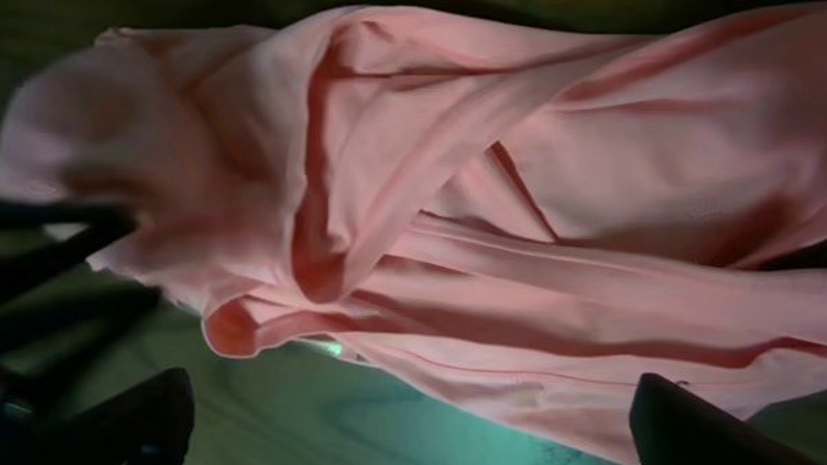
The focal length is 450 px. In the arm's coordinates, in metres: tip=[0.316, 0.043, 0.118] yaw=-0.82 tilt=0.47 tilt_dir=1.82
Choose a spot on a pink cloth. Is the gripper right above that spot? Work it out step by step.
Pink cloth: pixel (479, 196)
Where the gripper would land: (517, 275)
Gap right in the picture ≈ -0.019 m
Gap up in the picture ≈ 0.034 m
Picture right, in the arm's axes = (cos(yaw), sin(yaw)) = (cos(-0.82), sin(-0.82)) = (0.682, -0.731)
Picture up, in the arm's axes = (-sin(yaw), cos(yaw)) = (0.731, 0.682)
Move = gap right * picture right + gap up * picture up = -0.019 * (0.682, -0.731) + 0.034 * (0.731, 0.682) = (0.012, 0.037) m
Target = tip + move = (0.316, 0.043) + (0.012, 0.037) = (0.328, 0.080) m
Distance to move = sqrt(0.012^2 + 0.037^2) = 0.039 m
Lined up (within 0.02 m)? 0.039 >= 0.02, so no
